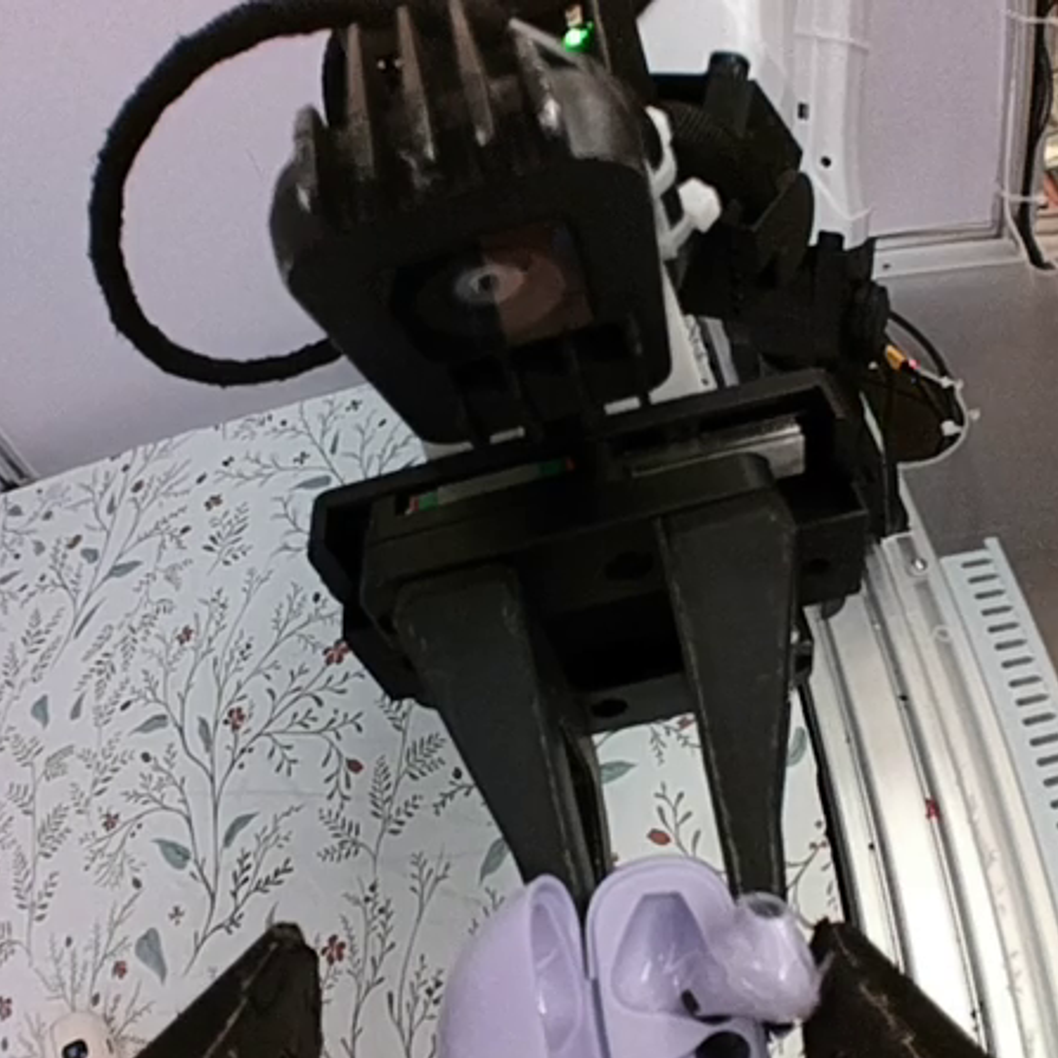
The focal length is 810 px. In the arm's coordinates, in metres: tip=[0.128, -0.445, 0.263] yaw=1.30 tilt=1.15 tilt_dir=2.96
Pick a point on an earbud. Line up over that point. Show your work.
Earbud: at (758, 971)
Where the gripper would land: (561, 966)
Error right in the image ≈ 0.024 m
Error up in the image ≈ -0.004 m
Image right, in the arm's axes = (cos(yaw), sin(yaw)) = (cos(1.30), sin(1.30)) = (0.267, 0.964)
Image up, in the arm's axes = (-sin(yaw), cos(yaw)) = (-0.964, 0.267)
Move = error right · image right + error up · image up = 0.024 · (0.267, 0.964) + (-0.004) · (-0.964, 0.267) = (0.010, 0.022) m
Target = tip + move = (0.128, -0.445) + (0.010, 0.022) = (0.138, -0.423) m
Distance to move = √(0.010² + 0.022²) = 0.024 m
Already lined up (within 0.02 m)? 0.024 ≥ 0.02, so no
